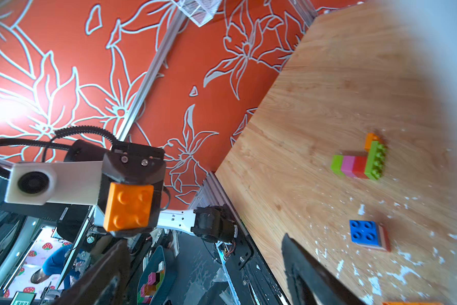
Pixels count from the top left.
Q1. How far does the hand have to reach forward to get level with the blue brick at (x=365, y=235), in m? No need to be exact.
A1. 0.12 meters

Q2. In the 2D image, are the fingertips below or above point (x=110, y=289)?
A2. above

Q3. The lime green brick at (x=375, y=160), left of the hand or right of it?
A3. right

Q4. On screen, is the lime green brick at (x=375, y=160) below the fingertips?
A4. no

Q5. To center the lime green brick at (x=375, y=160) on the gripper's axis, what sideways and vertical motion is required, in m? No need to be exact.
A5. right: 0.31 meters and down: 0.07 meters

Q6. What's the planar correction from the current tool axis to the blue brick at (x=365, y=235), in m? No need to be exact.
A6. right: 0.24 meters and down: 0.14 meters

